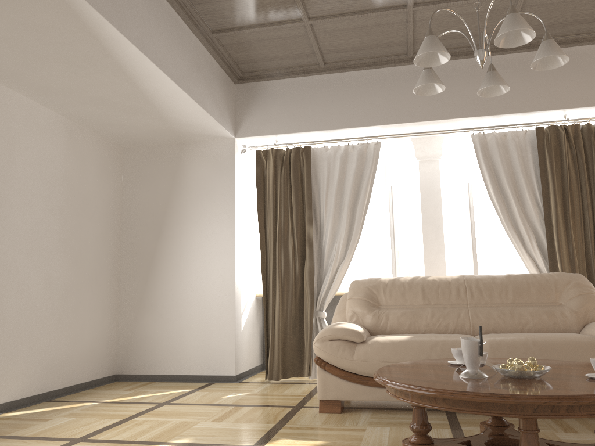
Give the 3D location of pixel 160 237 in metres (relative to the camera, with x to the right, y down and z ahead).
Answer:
(-1.34, 0.14, 5.03)

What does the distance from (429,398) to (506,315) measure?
6.36 ft

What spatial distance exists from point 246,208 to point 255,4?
2060 mm

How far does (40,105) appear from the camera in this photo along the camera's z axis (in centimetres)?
408

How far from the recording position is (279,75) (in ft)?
16.2

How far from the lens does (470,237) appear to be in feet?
15.7

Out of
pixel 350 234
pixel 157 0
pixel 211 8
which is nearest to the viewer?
pixel 157 0

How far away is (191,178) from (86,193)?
974mm

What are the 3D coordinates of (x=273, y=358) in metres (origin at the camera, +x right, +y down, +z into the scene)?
(-0.22, 1.24, 4.72)

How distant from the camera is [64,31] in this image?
9.83 ft

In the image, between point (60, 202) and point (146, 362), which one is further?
point (146, 362)

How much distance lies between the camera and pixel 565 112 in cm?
449

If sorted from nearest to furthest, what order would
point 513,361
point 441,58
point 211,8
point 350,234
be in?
point 513,361 < point 441,58 < point 211,8 < point 350,234

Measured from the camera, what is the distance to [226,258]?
486cm

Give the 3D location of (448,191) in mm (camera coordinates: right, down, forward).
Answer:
(1586, -326, 5399)

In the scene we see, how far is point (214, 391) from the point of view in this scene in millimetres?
4215

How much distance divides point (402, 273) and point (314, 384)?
161cm

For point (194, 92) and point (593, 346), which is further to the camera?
point (194, 92)

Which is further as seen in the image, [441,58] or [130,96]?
[130,96]

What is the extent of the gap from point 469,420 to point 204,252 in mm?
2808

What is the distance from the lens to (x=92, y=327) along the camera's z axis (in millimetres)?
4599

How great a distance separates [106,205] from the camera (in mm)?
4911

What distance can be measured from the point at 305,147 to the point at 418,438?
10.5 ft
